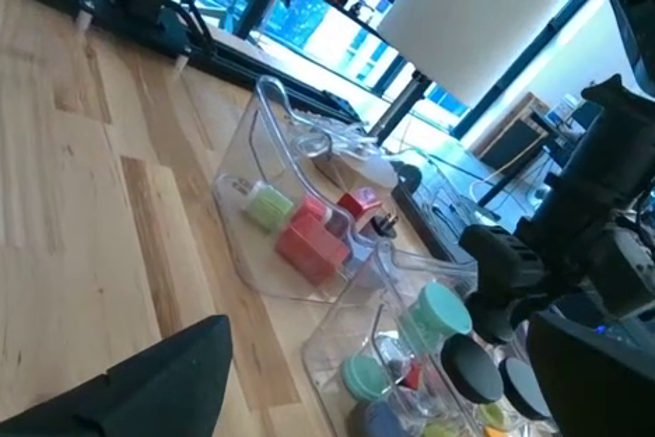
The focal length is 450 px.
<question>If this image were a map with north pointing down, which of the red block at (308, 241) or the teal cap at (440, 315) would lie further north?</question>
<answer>the teal cap</answer>
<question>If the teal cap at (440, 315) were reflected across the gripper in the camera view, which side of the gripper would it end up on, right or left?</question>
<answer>left</answer>
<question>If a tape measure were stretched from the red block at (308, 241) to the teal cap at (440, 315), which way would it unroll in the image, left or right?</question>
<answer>right</answer>
